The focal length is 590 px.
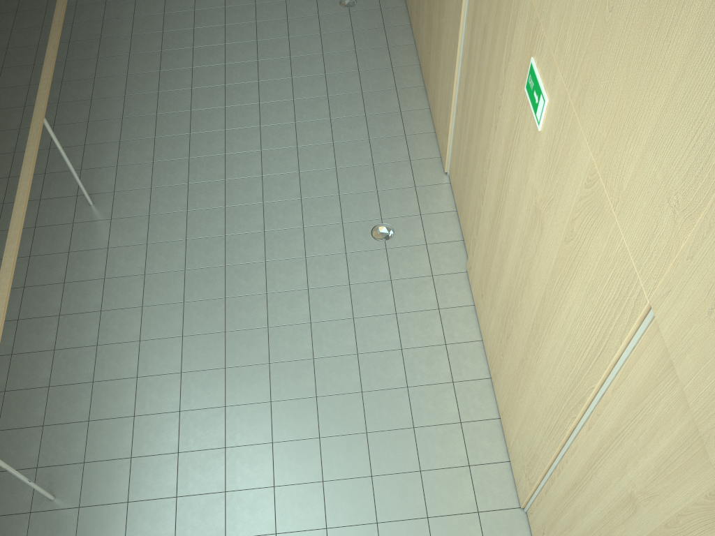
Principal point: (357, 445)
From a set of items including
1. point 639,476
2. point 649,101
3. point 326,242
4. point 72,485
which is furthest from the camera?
point 326,242

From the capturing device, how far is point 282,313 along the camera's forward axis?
14.8 ft

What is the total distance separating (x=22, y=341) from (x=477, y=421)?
345 centimetres

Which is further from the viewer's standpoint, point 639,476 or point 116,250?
point 116,250

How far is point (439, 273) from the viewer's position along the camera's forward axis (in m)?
4.60

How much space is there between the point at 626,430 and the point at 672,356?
480 millimetres

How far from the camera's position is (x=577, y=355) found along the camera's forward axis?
2.56 m

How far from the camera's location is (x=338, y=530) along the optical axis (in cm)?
376

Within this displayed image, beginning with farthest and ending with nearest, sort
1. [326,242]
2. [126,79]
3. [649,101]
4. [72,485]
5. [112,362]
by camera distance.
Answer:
[126,79]
[326,242]
[112,362]
[72,485]
[649,101]

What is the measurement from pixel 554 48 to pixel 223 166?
3503mm

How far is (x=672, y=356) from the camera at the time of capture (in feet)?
5.95

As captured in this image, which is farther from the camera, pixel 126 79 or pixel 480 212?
pixel 126 79

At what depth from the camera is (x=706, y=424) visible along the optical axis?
1676 millimetres

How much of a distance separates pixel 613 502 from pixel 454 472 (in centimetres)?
152

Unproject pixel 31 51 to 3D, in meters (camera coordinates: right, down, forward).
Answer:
(-3.34, -4.04, 6.08)

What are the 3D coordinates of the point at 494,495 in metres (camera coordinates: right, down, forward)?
(0.88, 0.32, 3.81)

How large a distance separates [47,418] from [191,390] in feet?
3.39

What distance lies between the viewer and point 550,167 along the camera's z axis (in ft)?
8.67

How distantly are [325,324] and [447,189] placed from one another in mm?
1684

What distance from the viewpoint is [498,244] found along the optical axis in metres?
3.61

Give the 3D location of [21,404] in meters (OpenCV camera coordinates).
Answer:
(-2.42, -0.30, 4.26)

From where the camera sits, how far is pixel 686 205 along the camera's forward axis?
1.66 meters

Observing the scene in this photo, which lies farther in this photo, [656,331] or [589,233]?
[589,233]
